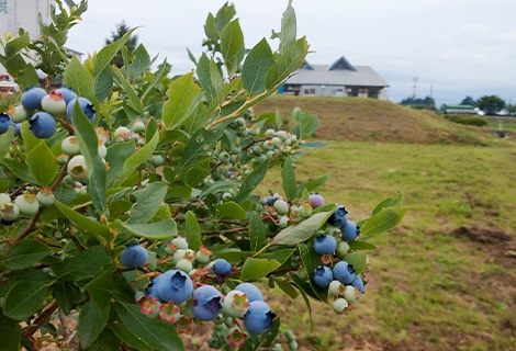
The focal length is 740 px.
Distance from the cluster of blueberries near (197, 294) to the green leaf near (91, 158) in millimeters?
Estimated: 73 mm.

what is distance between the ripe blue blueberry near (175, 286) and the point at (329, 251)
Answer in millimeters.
70 mm or so.

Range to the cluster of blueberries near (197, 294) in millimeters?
Somewhere near 314 mm.

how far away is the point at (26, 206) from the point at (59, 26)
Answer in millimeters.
Straight line: 92 mm.

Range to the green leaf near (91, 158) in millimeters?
It's about 312 mm away.

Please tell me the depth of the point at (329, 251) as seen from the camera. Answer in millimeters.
I'd say 330 mm.

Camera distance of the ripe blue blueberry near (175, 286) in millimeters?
Approximately 312 mm.

